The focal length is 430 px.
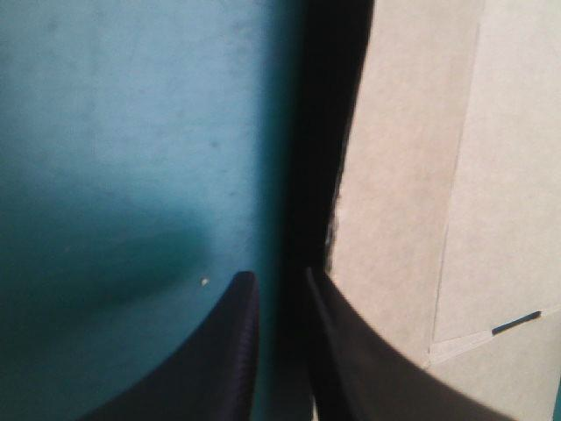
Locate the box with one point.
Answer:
(412, 175)

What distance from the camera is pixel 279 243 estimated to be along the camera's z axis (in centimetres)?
16.1

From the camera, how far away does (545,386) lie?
337mm

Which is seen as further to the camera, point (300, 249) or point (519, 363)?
point (519, 363)

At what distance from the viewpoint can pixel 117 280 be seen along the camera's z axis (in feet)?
0.420

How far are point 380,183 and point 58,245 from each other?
11.0 cm

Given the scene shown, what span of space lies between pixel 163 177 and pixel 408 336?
0.140 m

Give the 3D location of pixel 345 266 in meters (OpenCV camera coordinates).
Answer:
(0.026, 0.029, 0.163)

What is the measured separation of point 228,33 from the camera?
0.137 metres

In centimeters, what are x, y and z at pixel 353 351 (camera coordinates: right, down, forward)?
(1.4, 2.9, 7.7)

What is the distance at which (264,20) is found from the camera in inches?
5.65

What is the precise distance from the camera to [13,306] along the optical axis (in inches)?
4.47

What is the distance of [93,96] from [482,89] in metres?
0.181

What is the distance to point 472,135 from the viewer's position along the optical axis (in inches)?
8.56

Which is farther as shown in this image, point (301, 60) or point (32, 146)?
point (301, 60)

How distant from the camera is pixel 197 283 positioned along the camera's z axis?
0.144 meters

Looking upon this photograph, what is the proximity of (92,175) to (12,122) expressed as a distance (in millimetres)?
23

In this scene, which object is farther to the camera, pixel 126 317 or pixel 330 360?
pixel 126 317
